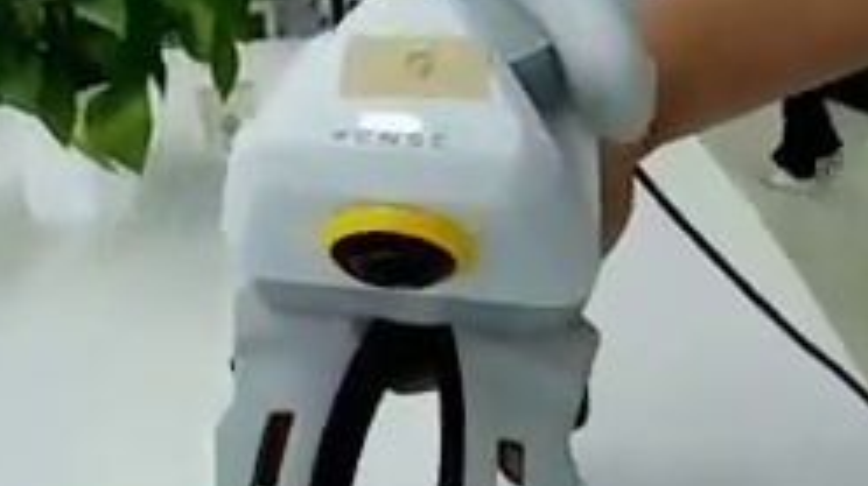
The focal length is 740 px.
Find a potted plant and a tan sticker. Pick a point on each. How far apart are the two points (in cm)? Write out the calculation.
Potted plant: at (57, 19), depth ≈ 51.7 cm
Tan sticker: at (386, 68), depth ≈ 12.1 cm
Offset across the image ≈ 29.0 cm
Depth offset = 51.7 - 12.1 = 39.6 cm
Straight-line distance = sqrt(offset across the image^2 + depth offset^2) = sqrt(29.0^2 + 39.6^2) = 49.1 cm
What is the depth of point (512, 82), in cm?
12.1
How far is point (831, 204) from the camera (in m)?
2.62
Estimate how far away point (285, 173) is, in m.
0.12
